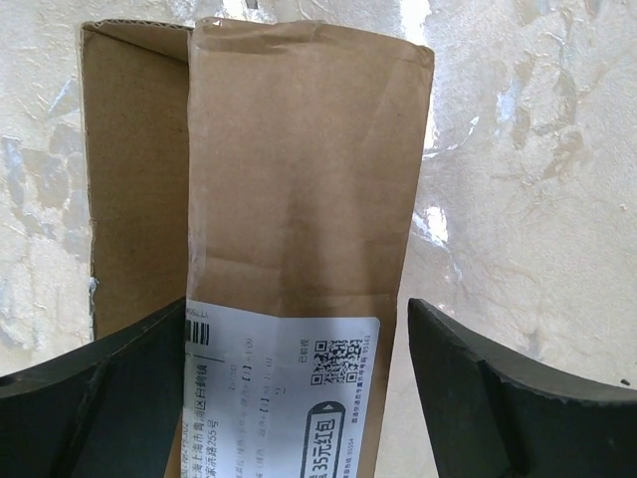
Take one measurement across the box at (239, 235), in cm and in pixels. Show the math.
Actual span ≈ 10.0 cm
Opposite edges: (91, 214), (402, 260)
Apparent span = √((402 − 91)² + (260 − 214)²) = 314 px
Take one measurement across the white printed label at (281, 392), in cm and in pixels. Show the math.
Actual span ≈ 5.6 cm
Opposite edges: (186, 389), (369, 396)
Apparent span = √((369 − 186)² + (396 − 389)²) = 183 px
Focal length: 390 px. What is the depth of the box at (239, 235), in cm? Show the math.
Depth = focal length × actual span / apparent span = 390 × 10.0 / 314 = 12.4 cm
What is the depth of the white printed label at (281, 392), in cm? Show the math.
Depth = focal length × actual span / apparent span = 390 × 5.6 / 183 = 11.9 cm
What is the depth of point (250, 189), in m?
0.107
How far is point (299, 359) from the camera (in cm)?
11.3
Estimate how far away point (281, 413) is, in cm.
11.3
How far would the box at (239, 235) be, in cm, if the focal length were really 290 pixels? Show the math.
Depth = focal length × actual span / apparent span = 290 × 10.0 / 314 = 9.2 cm
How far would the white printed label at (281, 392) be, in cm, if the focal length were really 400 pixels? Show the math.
Depth = focal length × actual span / apparent span = 400 × 5.6 / 183 = 12.2 cm
